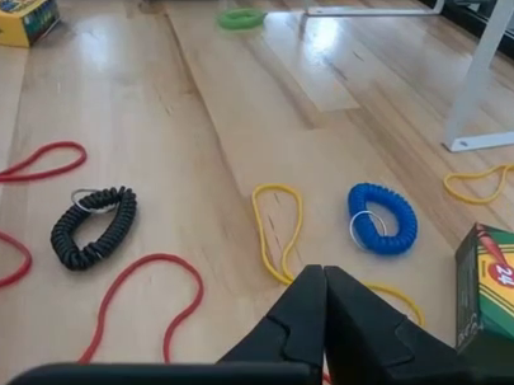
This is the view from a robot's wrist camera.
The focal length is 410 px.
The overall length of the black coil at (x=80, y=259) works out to 0.056 m.
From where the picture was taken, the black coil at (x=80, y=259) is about 0.206 m away.
